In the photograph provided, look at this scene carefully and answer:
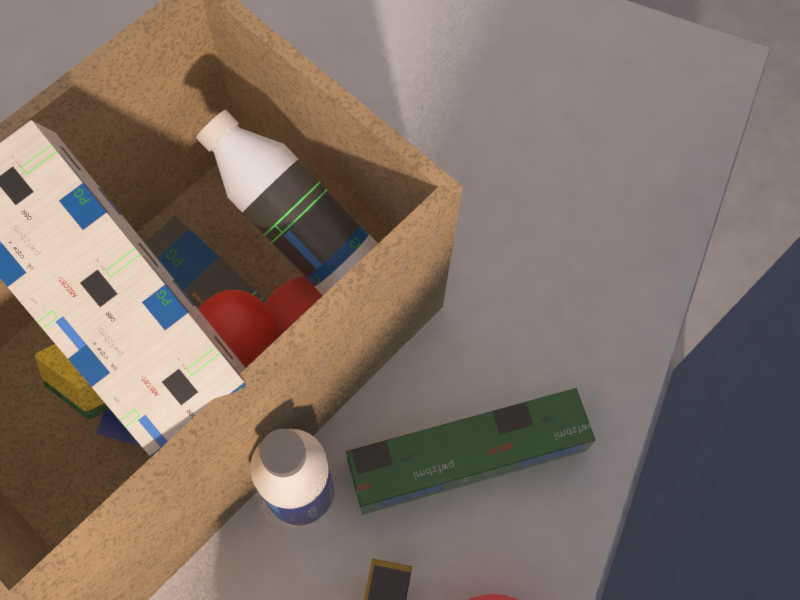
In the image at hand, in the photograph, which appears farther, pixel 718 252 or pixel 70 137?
pixel 718 252

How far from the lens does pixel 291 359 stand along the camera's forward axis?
59.9 cm

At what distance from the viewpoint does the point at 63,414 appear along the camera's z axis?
0.788 metres

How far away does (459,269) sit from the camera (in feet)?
2.781

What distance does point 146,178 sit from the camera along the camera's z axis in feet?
2.640

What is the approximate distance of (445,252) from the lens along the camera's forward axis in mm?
713

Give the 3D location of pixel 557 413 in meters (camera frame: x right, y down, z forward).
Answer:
(0.127, 0.091, 0.758)

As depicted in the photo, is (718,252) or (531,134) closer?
(531,134)

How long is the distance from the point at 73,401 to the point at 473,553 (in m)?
0.331

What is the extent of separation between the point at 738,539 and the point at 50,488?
0.693 meters

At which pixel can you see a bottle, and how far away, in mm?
[286,203], 669 mm

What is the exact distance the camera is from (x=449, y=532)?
76.1cm

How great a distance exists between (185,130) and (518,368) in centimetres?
35.1

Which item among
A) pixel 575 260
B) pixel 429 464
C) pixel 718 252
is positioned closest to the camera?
pixel 429 464

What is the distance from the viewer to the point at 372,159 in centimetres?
68.0

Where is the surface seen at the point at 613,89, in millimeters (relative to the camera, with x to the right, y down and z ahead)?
(209, -206, 922)

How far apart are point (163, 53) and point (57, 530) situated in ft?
1.263

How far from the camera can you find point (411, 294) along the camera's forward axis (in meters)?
0.720
